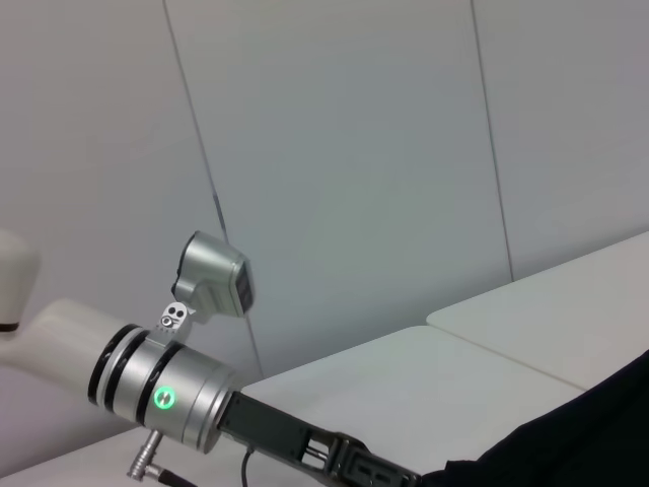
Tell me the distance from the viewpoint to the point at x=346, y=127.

79.1 centimeters

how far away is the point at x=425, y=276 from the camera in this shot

87.3 centimeters

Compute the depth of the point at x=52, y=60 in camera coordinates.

66.0 centimeters

